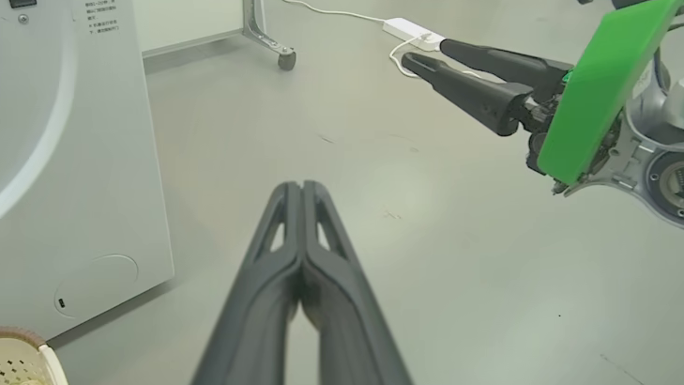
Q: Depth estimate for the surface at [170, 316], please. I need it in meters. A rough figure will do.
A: The surface at [170, 316] sits about 0.67 m away.
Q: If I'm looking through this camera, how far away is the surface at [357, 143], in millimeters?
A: Roughly 1028 mm.
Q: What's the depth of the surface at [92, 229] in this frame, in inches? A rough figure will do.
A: The depth is 20 in.
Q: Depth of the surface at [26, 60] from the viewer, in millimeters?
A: About 371 mm.
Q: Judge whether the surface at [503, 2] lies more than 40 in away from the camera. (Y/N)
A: Y
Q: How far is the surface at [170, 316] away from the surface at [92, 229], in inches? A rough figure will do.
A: approx 8 in
